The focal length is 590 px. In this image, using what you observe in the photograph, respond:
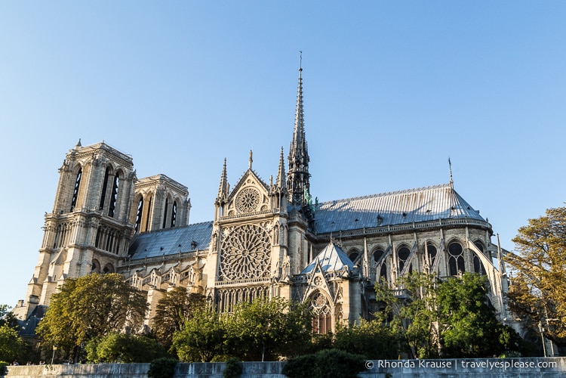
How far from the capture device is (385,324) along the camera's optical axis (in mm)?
42625

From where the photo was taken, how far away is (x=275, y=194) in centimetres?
5638

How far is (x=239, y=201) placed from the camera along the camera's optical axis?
2319 inches

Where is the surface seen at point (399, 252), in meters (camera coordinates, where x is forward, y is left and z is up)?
(58.28, -11.48, -6.28)

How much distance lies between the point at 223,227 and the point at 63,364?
2398 cm

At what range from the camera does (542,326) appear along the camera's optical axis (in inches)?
1502

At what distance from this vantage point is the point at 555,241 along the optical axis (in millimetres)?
36375

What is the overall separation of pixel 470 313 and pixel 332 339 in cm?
890

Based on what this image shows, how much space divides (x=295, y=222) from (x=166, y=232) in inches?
1024

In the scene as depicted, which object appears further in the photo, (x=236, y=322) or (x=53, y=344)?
(x=53, y=344)

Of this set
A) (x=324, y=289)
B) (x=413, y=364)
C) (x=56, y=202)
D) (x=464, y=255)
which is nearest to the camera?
(x=413, y=364)

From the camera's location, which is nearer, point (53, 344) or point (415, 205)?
point (53, 344)

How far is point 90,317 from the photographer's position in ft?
151

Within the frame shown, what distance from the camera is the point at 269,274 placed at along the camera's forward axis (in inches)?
2095

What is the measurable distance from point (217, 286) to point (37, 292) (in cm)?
2580

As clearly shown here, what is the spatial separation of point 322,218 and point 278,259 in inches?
539

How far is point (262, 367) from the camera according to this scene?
1228 inches

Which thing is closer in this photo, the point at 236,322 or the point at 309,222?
the point at 236,322

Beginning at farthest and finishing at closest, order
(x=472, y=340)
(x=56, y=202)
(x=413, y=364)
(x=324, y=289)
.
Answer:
(x=56, y=202) > (x=324, y=289) > (x=472, y=340) > (x=413, y=364)

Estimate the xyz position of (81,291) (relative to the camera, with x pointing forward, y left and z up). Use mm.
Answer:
(47062, 16056, -8133)

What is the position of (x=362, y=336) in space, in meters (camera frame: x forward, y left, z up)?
(35.50, -4.78, -8.85)

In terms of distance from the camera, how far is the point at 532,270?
37.2 metres

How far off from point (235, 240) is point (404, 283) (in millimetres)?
20836
